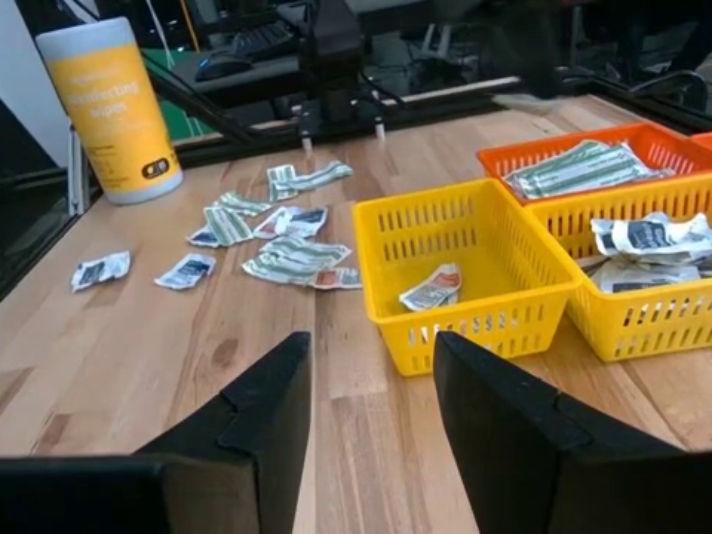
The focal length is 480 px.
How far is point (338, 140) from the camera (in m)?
0.71
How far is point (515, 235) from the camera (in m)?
0.33
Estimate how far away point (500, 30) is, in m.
0.32
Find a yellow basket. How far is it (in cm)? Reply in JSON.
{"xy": [462, 223], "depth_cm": 38.5}
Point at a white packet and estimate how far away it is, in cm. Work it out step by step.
Pixel: (95, 272)
Edge pixels: (71, 279), (129, 261)
Span in pixels = √((129 - 71)² + (279 - 261)²) = 61 px
Physical span ≈ 5.9 cm
Depth = focal length · physical span / span in pixels = 480 · 5.9 / 61 = 46.4 cm
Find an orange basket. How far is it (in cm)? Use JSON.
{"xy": [662, 147], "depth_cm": 39.1}
